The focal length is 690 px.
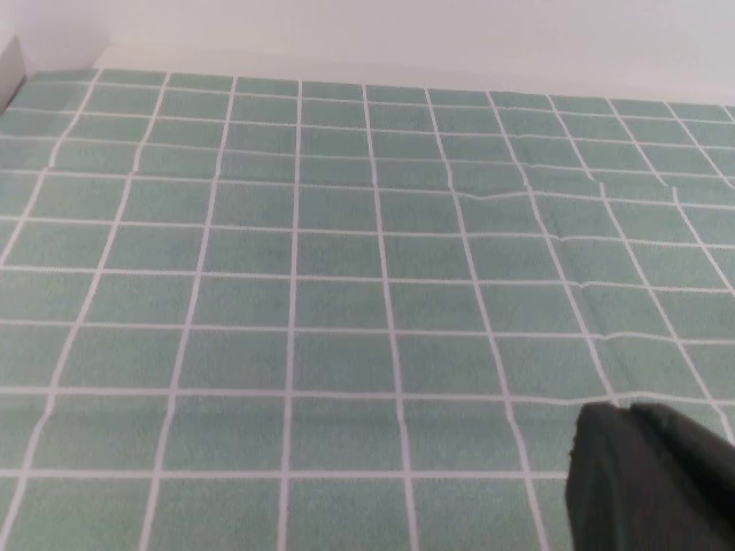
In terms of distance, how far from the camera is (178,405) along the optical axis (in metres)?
0.322

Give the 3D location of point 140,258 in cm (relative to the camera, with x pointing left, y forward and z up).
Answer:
(12.7, 40.3, 1.4)

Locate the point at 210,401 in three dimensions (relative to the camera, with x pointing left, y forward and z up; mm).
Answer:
(70, 324, -55)

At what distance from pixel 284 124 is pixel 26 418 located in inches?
12.08

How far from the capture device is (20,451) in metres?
0.298

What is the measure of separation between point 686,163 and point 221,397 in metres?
0.387

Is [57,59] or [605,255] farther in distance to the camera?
[57,59]

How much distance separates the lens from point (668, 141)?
54.4cm

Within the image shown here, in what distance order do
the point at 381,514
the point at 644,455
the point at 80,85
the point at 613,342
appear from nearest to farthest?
the point at 644,455 → the point at 381,514 → the point at 613,342 → the point at 80,85

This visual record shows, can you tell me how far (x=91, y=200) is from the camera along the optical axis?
44.4cm

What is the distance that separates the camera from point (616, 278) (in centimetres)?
40.8

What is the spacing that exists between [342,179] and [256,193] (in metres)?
0.061

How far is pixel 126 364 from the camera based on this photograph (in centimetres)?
33.9

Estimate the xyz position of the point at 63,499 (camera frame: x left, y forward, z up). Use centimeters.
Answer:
(11.9, 28.2, -8.7)

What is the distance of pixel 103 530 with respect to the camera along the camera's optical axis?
0.273 m

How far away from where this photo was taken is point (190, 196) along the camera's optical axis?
1.492 feet

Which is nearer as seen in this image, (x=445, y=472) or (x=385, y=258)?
(x=445, y=472)

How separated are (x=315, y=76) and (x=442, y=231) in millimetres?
245

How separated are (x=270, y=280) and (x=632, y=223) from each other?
237 millimetres

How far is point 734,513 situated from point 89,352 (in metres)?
0.316

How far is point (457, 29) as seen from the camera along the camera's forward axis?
1.943 feet

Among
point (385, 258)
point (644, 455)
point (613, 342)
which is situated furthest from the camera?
point (385, 258)

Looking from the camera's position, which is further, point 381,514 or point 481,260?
point 481,260
